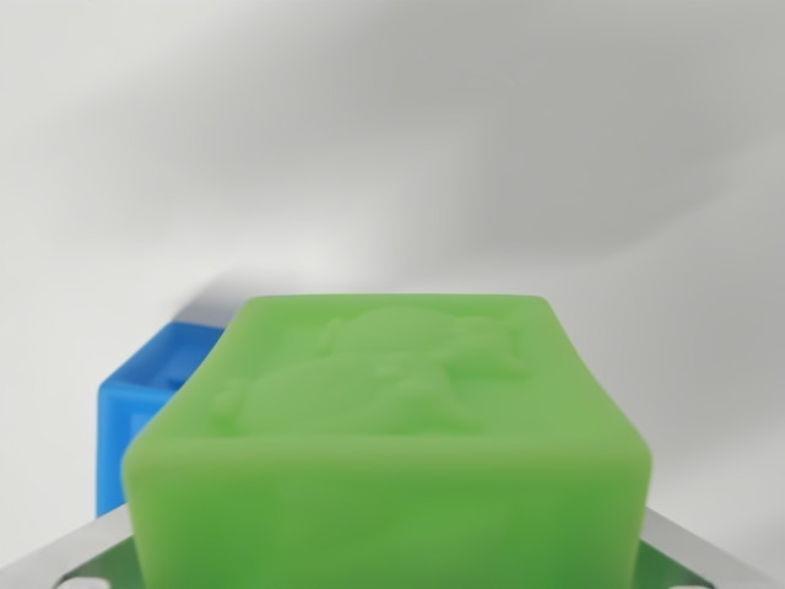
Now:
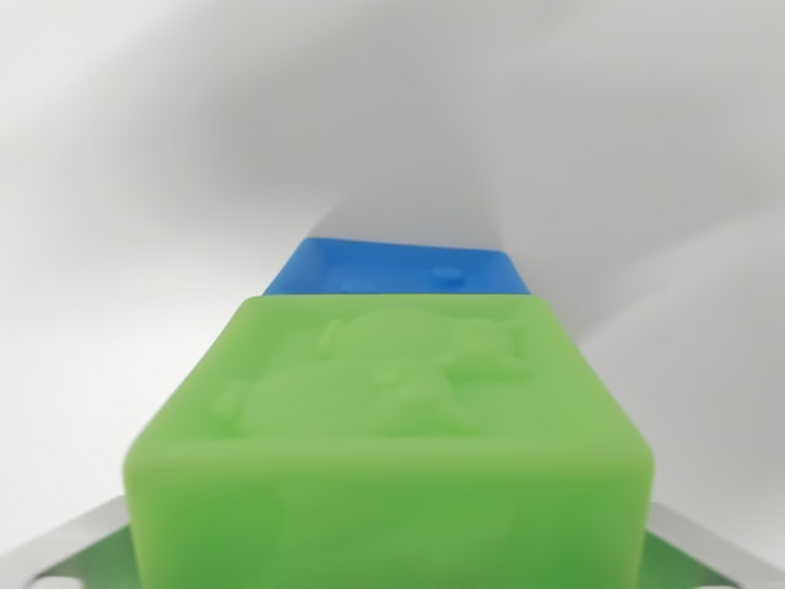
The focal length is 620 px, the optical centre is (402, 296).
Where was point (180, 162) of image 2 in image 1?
[77, 263]
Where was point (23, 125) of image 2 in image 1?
out of view
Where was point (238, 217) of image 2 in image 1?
[118, 306]
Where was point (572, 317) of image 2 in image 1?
hidden
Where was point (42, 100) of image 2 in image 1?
out of view
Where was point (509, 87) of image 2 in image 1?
[321, 232]
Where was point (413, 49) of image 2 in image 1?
[251, 201]
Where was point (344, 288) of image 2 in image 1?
[170, 378]
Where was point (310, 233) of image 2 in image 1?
[173, 321]
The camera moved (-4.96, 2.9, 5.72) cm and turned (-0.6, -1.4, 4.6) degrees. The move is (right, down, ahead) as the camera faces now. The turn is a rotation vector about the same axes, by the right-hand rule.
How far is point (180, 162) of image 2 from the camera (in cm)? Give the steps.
In image 1: (77, 263)
Lens distortion: small
Without the rotation = (77, 263) rotated by (0.6, 1.4, -4.6) degrees = (94, 282)
Parallax in y = 282 − 162 = 120 px
Pixels from centre = 282 − 296 = -14 px
Depth = (focal length × move down − pixels from centre × move ahead) ÷ parallax = (620 × 2.9 − (-14) × 5.72) ÷ 120 = (1798 − (-80.08)) ÷ 120 = 1878.08 ÷ 120 = 15.7 cm
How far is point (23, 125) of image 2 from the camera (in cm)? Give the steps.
In image 1: out of view, so can't triangulate
Depth by eye ≈ 15.5 cm
